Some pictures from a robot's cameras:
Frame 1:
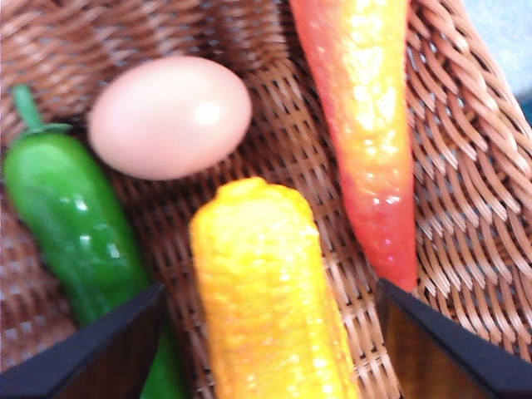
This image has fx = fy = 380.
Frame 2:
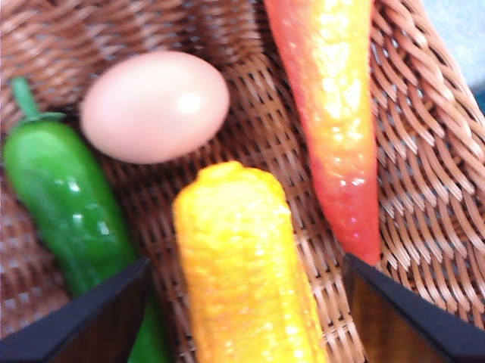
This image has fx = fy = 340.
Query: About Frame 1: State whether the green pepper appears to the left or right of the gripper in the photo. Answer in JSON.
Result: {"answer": "left"}
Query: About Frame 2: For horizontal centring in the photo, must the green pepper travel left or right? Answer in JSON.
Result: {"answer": "right"}
